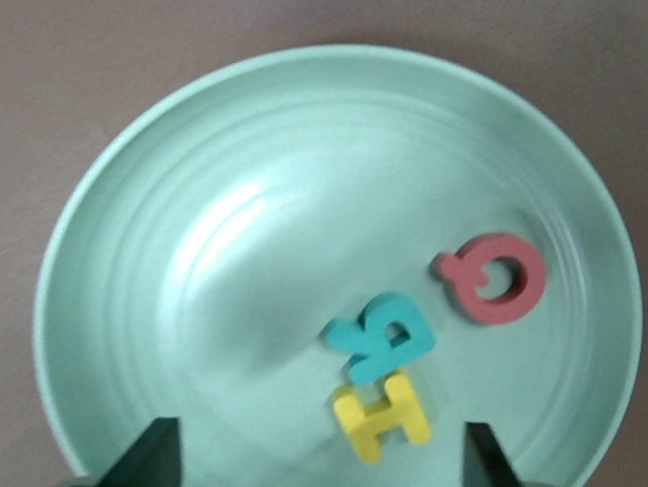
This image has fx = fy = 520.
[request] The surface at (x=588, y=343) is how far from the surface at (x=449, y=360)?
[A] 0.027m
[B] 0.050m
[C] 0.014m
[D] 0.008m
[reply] [B] 0.050m
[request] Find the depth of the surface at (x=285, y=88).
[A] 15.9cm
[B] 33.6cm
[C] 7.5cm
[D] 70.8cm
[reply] [A] 15.9cm
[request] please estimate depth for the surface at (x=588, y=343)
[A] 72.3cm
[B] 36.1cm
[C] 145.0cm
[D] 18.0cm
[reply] [D] 18.0cm
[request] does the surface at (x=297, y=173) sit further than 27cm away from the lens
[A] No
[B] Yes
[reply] [A] No
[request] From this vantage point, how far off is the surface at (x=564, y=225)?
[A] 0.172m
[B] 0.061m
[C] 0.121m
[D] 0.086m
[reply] [A] 0.172m
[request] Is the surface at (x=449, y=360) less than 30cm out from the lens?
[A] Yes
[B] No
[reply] [A] Yes
